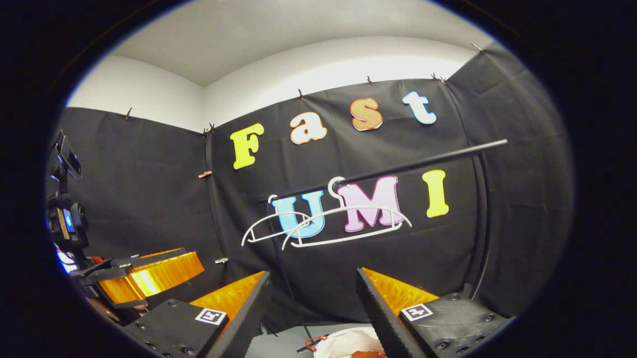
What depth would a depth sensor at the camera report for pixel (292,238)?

108.8 cm.

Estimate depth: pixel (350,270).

99.3 cm.

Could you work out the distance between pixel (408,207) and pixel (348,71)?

158.4 cm.

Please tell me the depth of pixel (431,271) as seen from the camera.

83.7 cm.

